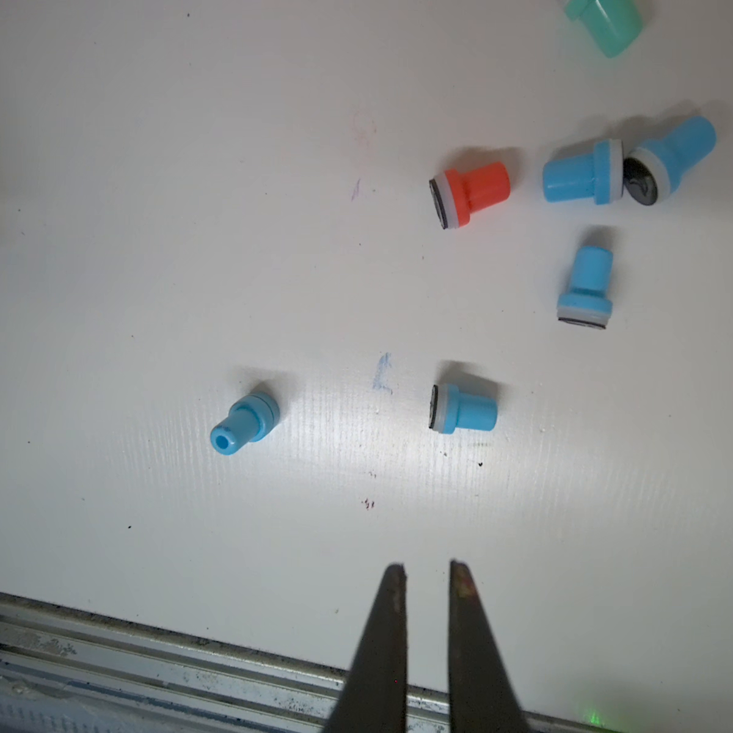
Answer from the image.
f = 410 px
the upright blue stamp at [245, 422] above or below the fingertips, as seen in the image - above
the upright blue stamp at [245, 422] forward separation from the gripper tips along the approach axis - 13.5cm
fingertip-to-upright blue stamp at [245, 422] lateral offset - left: 10.7cm
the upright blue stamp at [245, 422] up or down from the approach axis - down
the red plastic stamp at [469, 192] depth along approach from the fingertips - 14.9cm
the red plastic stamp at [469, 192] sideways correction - right: 1.9cm
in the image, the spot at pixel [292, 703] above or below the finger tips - below
